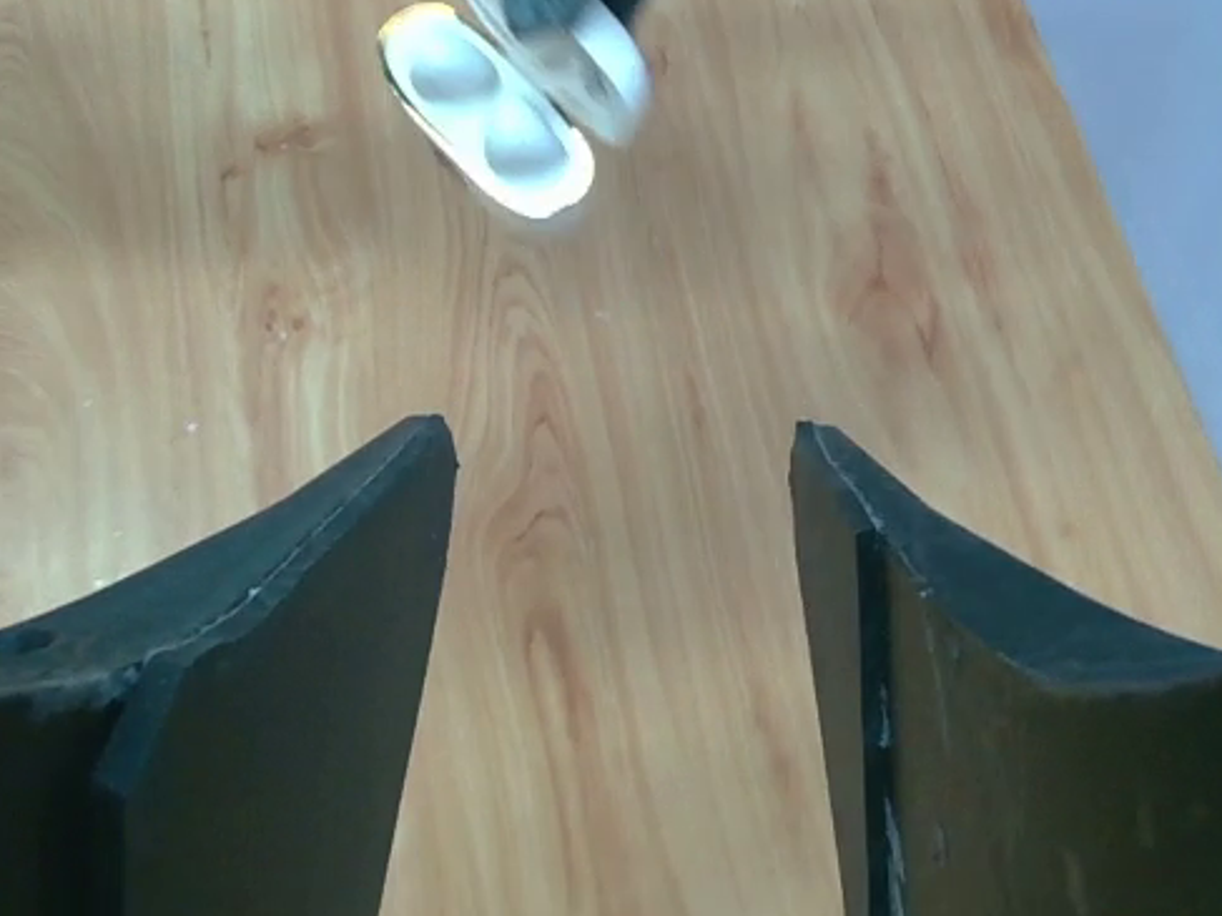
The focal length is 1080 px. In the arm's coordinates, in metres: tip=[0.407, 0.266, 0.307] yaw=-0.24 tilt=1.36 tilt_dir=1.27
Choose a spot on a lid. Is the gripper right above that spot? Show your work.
Lid: at (583, 61)
Where the gripper would land: (430, 711)
Gap right in the image ≈ -0.004 m
Gap up in the image ≈ 0.088 m
Image right, in the arm's axes = (cos(yaw), sin(yaw)) = (cos(-0.24), sin(-0.24)) = (0.971, -0.238)
Image up, in the arm's axes = (-sin(yaw), cos(yaw)) = (0.238, 0.971)
Move = gap right × image right + gap up × image up = -0.004 × (0.971, -0.238) + 0.088 × (0.238, 0.971) = (0.017, 0.086) m
Goal = tip + move = (0.407, 0.266) + (0.017, 0.086) = (0.424, 0.352) m
Distance to move = √(0.017² + 0.086²) = 0.088 m
Lined up (within 0.02 m)? 0.088 ≥ 0.02, so no
